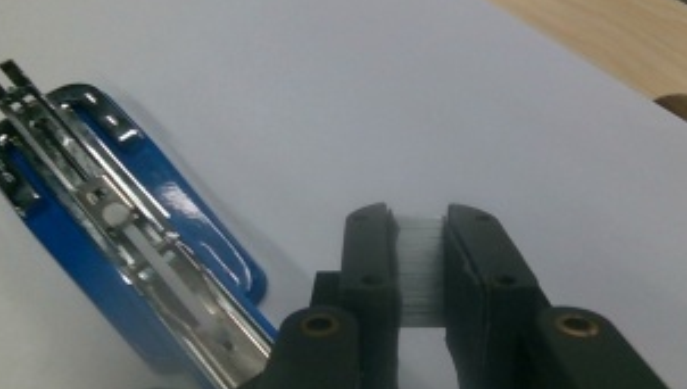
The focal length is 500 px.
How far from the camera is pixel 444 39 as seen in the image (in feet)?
0.80

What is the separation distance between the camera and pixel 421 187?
0.661 ft

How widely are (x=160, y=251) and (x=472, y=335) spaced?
11.4 centimetres

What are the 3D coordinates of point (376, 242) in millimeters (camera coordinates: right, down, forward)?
(6, 9, 87)

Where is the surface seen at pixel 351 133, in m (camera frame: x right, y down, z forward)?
(0.004, -0.027, 0.219)

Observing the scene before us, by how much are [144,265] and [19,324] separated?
6.7cm

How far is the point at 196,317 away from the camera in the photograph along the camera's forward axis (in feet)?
0.48

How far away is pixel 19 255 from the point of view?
19.9cm

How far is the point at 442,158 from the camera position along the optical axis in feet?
0.68

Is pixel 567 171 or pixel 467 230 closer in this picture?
pixel 467 230

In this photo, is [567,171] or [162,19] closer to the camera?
[567,171]

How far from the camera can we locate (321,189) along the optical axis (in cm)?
20.5

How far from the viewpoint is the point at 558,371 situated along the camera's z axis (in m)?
0.06

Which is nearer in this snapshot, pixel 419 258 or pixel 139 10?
pixel 419 258

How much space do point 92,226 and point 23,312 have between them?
0.163ft

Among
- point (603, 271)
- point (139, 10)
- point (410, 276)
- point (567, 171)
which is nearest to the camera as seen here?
point (410, 276)

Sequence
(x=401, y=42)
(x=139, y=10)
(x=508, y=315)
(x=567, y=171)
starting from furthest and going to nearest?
(x=139, y=10), (x=401, y=42), (x=567, y=171), (x=508, y=315)

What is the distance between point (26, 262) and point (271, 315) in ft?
0.33

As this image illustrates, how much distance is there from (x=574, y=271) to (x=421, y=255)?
107 mm

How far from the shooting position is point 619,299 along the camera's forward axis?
0.563 ft

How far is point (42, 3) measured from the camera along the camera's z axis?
0.28m

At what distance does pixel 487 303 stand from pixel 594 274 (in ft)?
0.42

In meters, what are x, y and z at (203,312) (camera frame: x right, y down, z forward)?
(-0.041, 0.035, 0.147)
